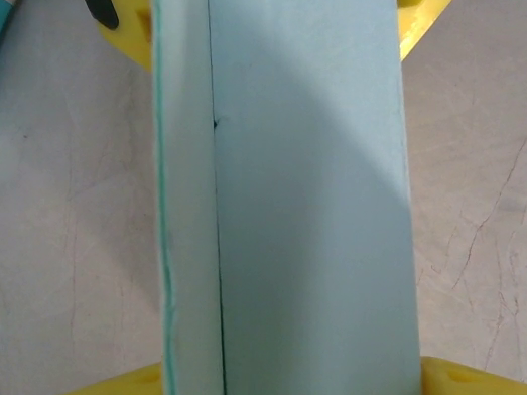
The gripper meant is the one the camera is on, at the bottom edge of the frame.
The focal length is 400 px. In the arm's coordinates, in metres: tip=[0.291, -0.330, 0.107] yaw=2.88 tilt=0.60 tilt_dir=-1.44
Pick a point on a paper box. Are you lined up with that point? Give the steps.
Paper box: pixel (306, 209)
Going straight down, the gripper lands at: (303, 379)
Offset right in the picture ≈ 0.004 m
Offset up in the picture ≈ 0.037 m
Picture right, in the arm's axes = (cos(yaw), sin(yaw)) = (cos(2.88), sin(2.88)) = (-0.966, 0.259)
Picture up, in the arm's axes = (-sin(yaw), cos(yaw)) = (-0.259, -0.966)
Move = offset right · picture right + offset up · picture up = 0.004 · (-0.966, 0.259) + 0.037 · (-0.259, -0.966) = (-0.013, -0.035) m
Goal = tip + move = (0.291, -0.330) + (-0.013, -0.035) = (0.278, -0.365) m
Length of the move = √((-0.013)² + (-0.035)²) = 0.037 m
Lined up (within 0.02 m)? 0.037 ≥ 0.02, so no
